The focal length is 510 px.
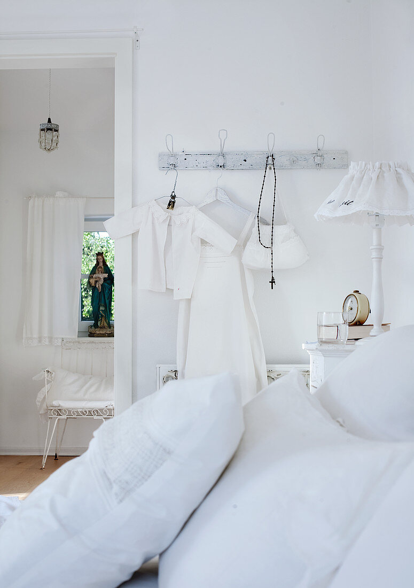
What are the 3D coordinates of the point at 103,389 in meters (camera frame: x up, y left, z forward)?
(-0.71, 0.76, 3.75)

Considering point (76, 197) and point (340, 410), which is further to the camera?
point (76, 197)

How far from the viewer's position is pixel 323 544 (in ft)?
1.75

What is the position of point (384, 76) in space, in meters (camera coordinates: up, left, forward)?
(1.05, -0.86, 2.46)

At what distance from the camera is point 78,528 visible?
64cm

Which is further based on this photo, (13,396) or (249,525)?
(13,396)

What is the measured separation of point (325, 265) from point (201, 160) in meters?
0.82

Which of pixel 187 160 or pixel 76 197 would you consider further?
pixel 76 197

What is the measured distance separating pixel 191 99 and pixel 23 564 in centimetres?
239

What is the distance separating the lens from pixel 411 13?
2121 mm

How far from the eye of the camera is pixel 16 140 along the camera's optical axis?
4.21 m

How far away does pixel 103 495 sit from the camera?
64 centimetres

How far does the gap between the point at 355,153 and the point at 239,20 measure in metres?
0.91

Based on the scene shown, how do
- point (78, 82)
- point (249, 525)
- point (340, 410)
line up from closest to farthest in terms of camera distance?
1. point (249, 525)
2. point (340, 410)
3. point (78, 82)

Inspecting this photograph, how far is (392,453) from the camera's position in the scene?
55cm

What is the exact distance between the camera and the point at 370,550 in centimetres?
50

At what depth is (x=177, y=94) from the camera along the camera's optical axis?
2.61 m

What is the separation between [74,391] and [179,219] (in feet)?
6.06

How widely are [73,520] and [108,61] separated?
2556 millimetres

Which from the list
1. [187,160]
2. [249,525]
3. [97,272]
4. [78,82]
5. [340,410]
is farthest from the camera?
[97,272]

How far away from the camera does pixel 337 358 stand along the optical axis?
184cm

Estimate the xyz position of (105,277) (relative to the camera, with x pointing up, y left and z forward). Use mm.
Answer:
(142, 859, 4285)

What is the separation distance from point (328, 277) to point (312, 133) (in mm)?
741
